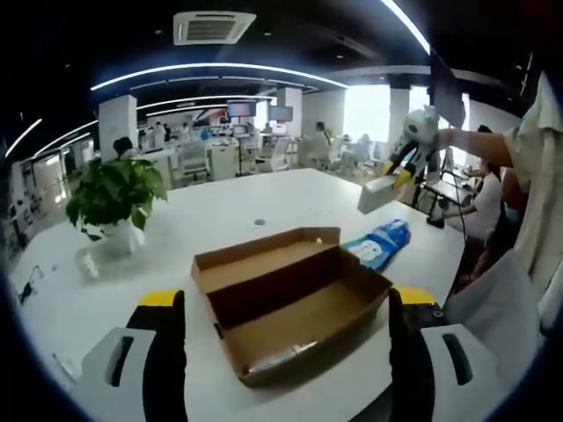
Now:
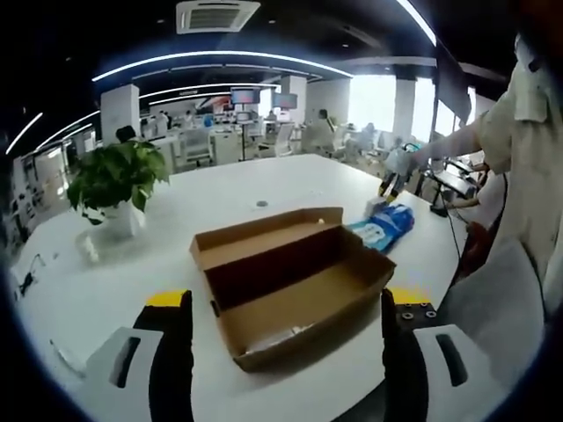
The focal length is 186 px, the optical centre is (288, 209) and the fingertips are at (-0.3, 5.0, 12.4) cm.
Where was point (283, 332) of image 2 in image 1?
[285, 351]
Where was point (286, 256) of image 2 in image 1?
[286, 277]
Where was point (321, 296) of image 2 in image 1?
[321, 315]
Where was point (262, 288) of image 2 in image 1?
[263, 309]
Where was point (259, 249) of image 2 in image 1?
[260, 271]
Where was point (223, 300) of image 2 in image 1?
[225, 321]
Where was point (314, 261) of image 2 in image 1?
[313, 280]
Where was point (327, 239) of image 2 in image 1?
[325, 259]
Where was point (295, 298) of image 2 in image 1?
[295, 317]
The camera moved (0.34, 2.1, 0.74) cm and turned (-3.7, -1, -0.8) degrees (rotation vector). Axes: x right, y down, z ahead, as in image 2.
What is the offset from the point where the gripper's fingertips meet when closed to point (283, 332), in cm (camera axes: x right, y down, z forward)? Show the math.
Same point in image 1: (285, 351)
Lens distortion: too large to triangulate
Depth ≈ 23.4 cm
Right of the camera ≈ -0.7 cm
Down from the camera ≈ 18.4 cm
Offset = (right, down, depth) - fingertips = (-0.7, 18.4, 23.4) - (-0.3, 5.0, 12.4) = (-0.4, 13.4, 11.0) cm
If I closed now, would that point be between the fingertips? no
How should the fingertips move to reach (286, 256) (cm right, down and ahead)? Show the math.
Same point in image 1: (286, 277)
Lens distortion: small
Without the rotation = (286, 277) rotated by (3.7, 1, 0.8) degrees = (288, 264)
Disparity in y = 264 - 256 = 8 px, too small to triangulate
Depth ≈ 33.5 cm
Right of the camera = (x - centre x) · depth / focal length = (286 - 288) · 33.5 / 186 = -0.4 cm
Down from the camera = (y - centre y) · depth / focal length = (256 - 209) · 33.5 / 186 = 8.5 cm
Offset = (right, down, depth) - fingertips = (-0.4, 8.5, 33.5) - (-0.3, 5.0, 12.4) = (-0.1, 3.5, 21.1) cm
If I closed now, would that point be between the fingertips? no
